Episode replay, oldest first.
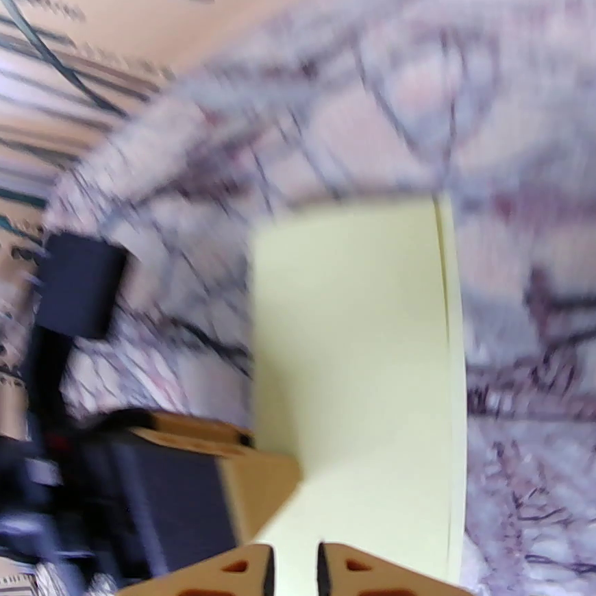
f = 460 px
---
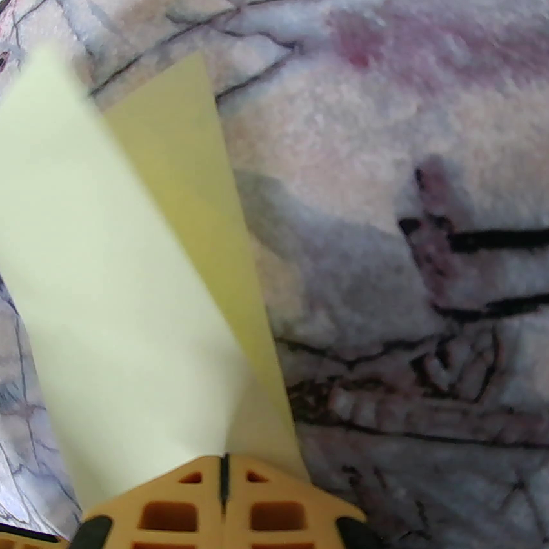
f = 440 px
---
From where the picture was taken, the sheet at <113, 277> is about 11.3cm away.
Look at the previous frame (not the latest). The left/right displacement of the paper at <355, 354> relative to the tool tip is 2.0cm to the right.
